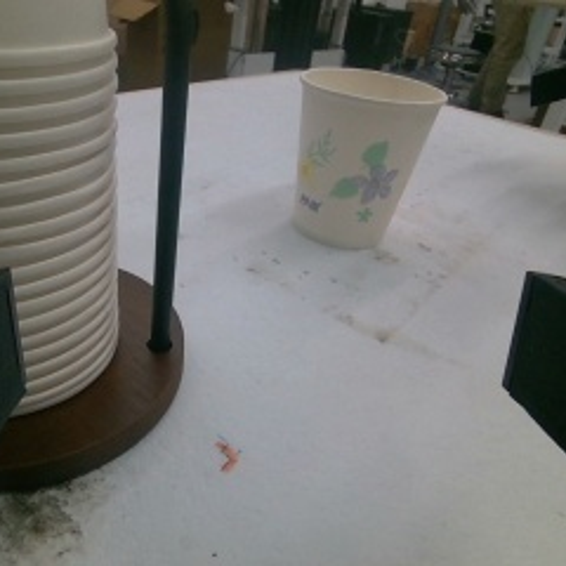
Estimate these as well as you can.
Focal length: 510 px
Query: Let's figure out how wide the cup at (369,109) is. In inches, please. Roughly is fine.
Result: Close to 2 in.
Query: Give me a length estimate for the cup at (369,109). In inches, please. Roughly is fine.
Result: It measures roughly 4 in.
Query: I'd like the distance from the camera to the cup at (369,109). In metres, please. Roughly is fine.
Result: 0.23 m, roughly.
